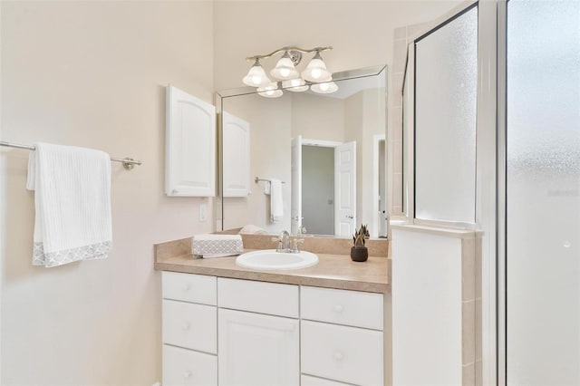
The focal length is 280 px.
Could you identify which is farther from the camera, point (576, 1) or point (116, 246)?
point (116, 246)

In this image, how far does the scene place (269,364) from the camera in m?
1.40

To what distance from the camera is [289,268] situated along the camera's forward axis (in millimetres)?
1459

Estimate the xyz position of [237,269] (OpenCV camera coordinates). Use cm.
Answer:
(-27, 40, 147)

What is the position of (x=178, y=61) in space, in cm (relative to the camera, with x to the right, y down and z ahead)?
(-70, -84, 181)

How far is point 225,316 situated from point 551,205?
4.59 feet

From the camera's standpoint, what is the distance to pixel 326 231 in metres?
1.92

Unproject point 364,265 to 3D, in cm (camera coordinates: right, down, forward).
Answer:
(41, 40, 156)

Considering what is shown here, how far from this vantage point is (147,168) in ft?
5.12

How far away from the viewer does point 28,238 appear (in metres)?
1.04

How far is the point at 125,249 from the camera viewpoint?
1431mm

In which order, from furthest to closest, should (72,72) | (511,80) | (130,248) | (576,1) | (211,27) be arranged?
1. (211,27)
2. (130,248)
3. (72,72)
4. (511,80)
5. (576,1)

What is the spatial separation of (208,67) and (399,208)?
1.68 metres

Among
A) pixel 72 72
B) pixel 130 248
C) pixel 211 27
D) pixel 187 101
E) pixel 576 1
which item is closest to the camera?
pixel 576 1

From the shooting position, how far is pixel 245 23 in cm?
208

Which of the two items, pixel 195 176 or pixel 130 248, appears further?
pixel 195 176

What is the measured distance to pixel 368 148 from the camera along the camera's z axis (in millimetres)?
1807

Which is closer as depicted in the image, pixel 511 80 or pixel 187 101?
pixel 511 80

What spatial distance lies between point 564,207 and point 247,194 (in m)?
1.72

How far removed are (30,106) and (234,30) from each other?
1.49 meters

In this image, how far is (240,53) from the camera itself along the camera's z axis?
2.10 meters

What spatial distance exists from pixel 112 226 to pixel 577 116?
5.60ft

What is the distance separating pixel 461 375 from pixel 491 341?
146mm
